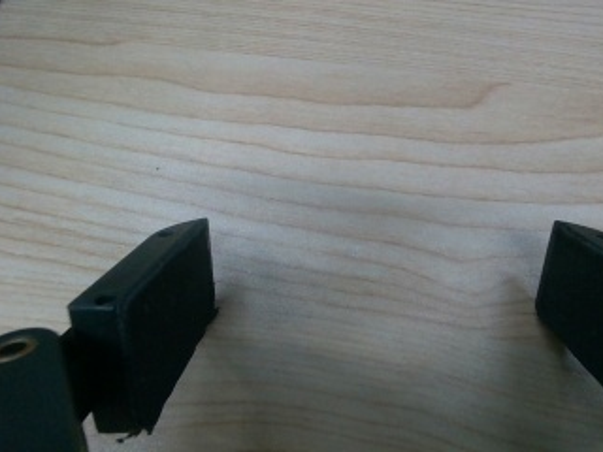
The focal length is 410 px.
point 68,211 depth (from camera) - 120 millimetres.
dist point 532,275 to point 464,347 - 27 millimetres.
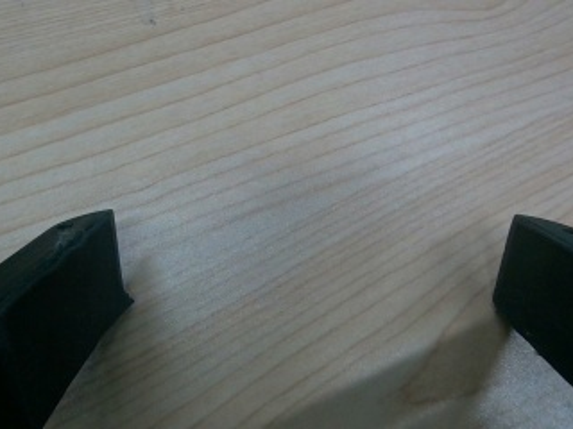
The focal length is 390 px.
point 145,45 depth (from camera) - 131 millimetres.
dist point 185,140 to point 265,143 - 24 millimetres.
